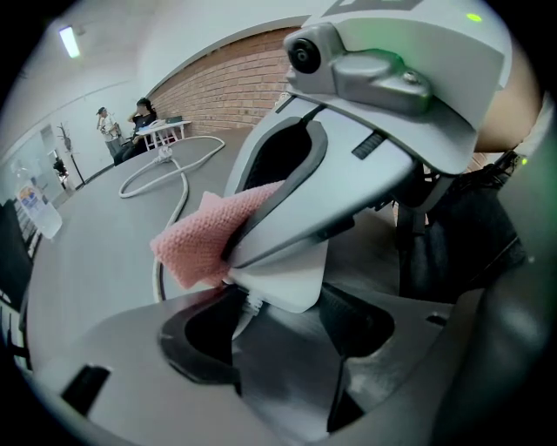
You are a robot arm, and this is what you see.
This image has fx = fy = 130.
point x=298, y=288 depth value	9 centimeters
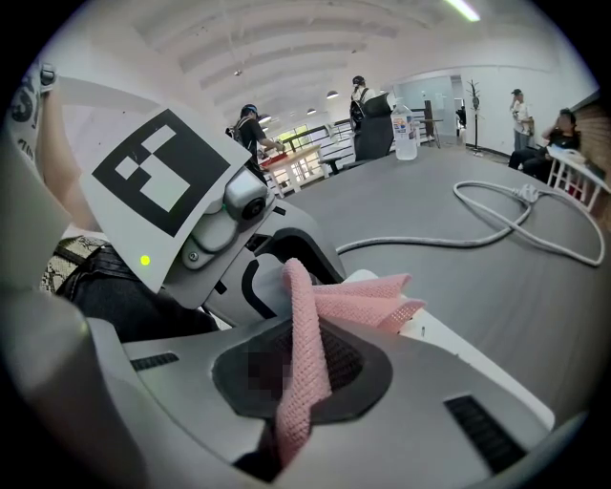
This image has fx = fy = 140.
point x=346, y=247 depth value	19 centimeters
